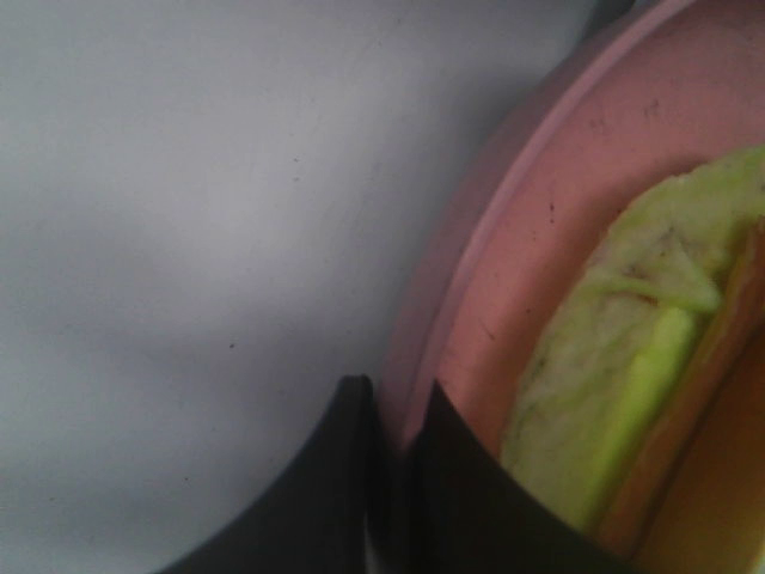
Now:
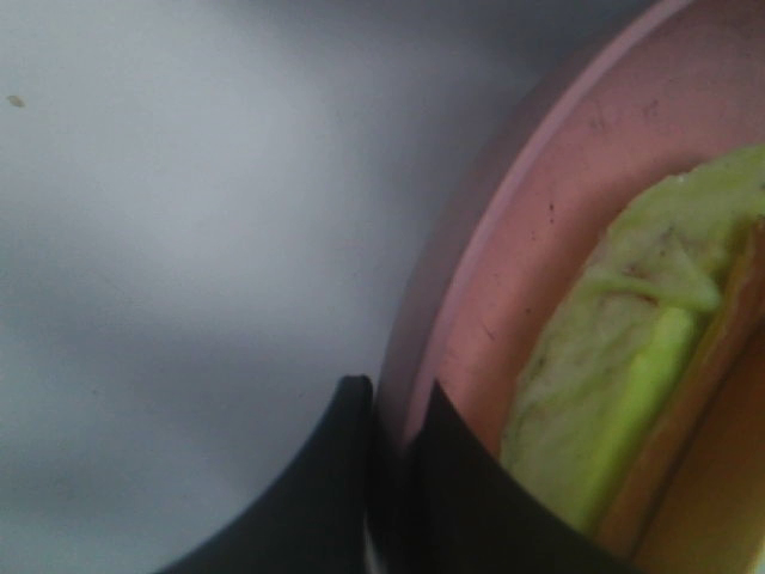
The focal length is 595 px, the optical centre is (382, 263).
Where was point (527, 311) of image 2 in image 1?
moved
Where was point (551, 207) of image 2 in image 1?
moved
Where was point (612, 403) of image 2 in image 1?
moved
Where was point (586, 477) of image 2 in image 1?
moved
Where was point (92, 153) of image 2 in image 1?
out of view
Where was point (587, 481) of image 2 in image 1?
moved
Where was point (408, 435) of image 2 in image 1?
on the gripper
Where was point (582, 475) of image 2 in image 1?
moved
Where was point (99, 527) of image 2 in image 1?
out of view
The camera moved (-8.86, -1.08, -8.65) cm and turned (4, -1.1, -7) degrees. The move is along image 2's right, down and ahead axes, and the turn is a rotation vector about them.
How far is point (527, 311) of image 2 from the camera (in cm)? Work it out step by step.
In image 1: it moved, so can't triangulate
Depth by eye ≈ 12.9 cm
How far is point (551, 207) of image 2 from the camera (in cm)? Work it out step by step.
In image 1: it moved, so can't triangulate
Depth by eye ≈ 12.7 cm
